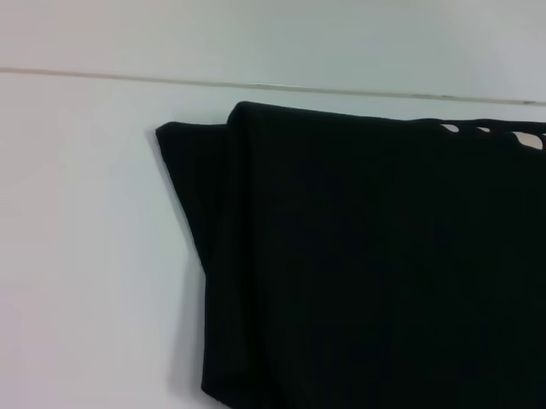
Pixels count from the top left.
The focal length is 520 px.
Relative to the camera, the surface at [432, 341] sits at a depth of 24.3 centimeters.
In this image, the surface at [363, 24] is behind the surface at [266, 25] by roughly 6.2 centimeters.
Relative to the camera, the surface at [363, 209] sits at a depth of 27.3 centimeters.
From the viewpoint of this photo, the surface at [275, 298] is 21.7 centimeters away.
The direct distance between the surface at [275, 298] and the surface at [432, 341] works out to 8.1 centimeters.
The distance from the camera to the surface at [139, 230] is 24.0 centimeters.
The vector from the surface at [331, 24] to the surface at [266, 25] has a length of 6.8 centimeters.
